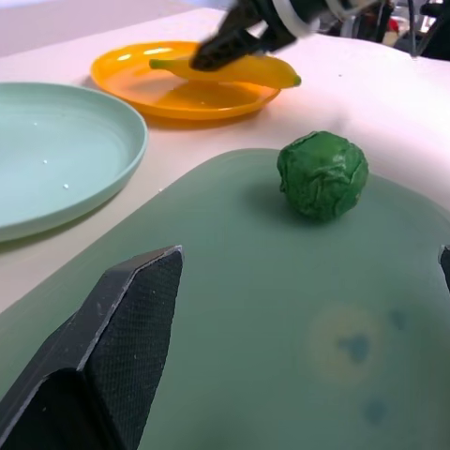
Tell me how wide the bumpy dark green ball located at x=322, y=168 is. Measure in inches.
2.2 in
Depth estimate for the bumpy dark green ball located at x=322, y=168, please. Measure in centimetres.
22.3 cm
